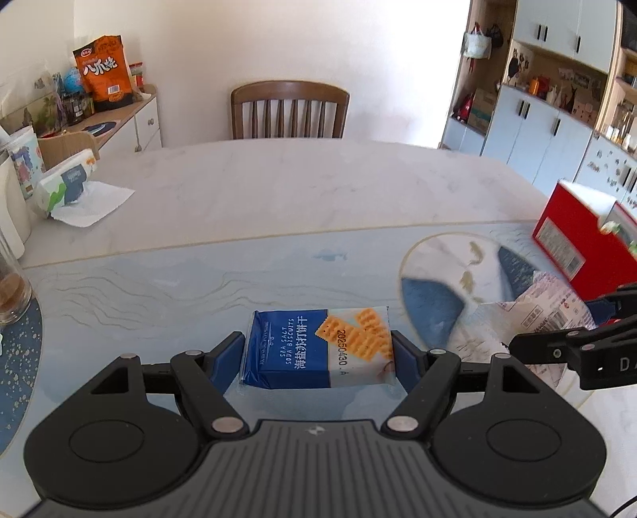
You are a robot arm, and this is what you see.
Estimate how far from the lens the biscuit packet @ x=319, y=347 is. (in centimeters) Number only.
13.6

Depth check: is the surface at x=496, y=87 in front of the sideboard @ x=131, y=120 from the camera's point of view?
No

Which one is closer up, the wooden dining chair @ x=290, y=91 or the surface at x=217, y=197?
surface at x=217, y=197

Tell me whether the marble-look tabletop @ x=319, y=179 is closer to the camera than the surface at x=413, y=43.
Yes

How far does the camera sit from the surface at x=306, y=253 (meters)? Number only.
0.305

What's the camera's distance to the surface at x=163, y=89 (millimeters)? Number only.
860

